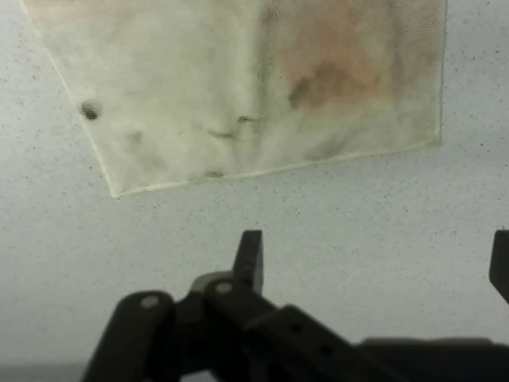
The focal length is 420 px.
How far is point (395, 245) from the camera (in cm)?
44.0
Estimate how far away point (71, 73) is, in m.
0.325
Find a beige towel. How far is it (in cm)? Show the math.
Location: (238, 77)
Edges: (67, 88), (440, 88)
Apparent span = 440 - 67 = 373 px
Real span ≈ 29.3 cm
Depth = focal length · real span / apparent span = 420 · 29.3 / 373 = 33.0 cm
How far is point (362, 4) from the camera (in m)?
0.289
